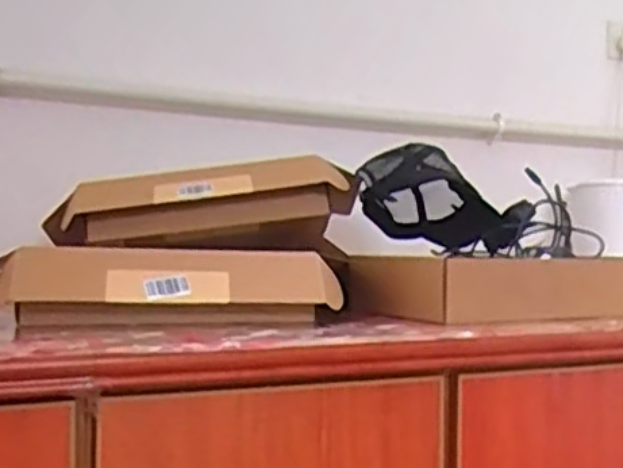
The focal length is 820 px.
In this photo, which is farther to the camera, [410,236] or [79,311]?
[410,236]

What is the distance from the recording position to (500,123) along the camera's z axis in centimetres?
149.2

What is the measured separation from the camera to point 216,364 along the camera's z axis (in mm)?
791

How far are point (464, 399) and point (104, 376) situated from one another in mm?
382

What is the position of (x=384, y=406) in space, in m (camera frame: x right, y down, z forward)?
(0.076, 0.180, 0.851)

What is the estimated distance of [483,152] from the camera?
4.949ft

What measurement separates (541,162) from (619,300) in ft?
1.789

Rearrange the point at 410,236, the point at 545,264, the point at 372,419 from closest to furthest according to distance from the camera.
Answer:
the point at 372,419 → the point at 545,264 → the point at 410,236

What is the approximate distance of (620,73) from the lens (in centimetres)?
166.5

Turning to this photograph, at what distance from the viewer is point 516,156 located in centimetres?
153.7

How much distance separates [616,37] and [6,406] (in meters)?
1.322

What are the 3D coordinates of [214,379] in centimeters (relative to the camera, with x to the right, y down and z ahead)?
(-9.4, 14.1, 79.6)

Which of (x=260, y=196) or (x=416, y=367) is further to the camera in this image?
(x=260, y=196)

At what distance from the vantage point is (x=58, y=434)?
0.748m

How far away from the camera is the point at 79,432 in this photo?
0.753 m

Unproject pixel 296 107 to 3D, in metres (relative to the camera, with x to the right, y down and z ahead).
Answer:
(-0.031, -0.263, 1.701)

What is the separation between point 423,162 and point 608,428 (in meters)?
0.431

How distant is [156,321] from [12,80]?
1.863 feet

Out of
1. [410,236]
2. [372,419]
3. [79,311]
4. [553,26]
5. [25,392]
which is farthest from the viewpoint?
[553,26]

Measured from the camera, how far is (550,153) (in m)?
1.556

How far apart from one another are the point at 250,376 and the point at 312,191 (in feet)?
1.343

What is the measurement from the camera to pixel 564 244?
1.131m

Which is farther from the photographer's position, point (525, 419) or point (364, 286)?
point (364, 286)
